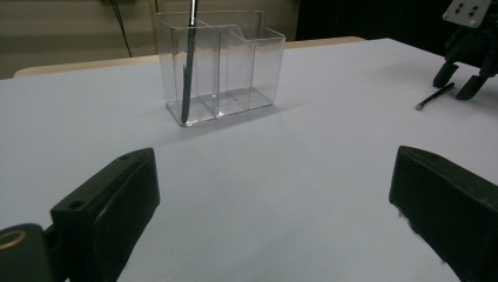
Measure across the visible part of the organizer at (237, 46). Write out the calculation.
True size ≈ 13.0 cm
Edges: (161, 69), (280, 66)
Apparent size = √((280 - 161)² + (69 - 66)²) = 119 px
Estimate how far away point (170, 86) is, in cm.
25.7
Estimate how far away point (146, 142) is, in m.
0.246
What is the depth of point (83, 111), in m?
0.280
